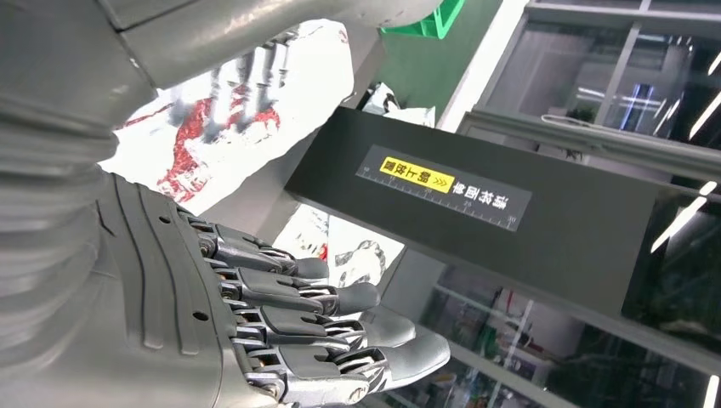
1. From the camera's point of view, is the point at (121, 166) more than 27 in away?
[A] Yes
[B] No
B
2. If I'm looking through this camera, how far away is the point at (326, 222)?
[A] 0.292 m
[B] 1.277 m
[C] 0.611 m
C
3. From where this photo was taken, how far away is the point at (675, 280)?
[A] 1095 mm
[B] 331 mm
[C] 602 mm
B
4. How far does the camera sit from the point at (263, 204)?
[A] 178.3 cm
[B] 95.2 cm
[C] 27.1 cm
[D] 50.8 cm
D
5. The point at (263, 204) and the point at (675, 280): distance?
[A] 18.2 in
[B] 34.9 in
A
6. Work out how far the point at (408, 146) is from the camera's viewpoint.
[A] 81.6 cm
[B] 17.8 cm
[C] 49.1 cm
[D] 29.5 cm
C
